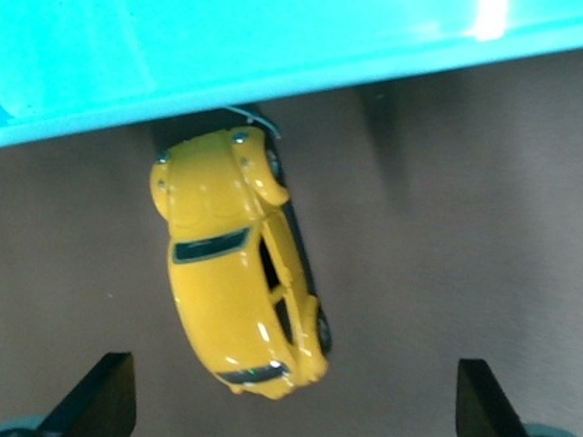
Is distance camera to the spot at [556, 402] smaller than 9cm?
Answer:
No
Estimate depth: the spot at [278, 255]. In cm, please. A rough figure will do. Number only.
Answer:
20
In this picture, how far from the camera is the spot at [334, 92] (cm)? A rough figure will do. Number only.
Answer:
20
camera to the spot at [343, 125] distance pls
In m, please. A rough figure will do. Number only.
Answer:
0.21
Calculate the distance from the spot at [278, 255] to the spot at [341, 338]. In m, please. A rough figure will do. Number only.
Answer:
0.05
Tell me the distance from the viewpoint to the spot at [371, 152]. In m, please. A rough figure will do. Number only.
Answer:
0.21
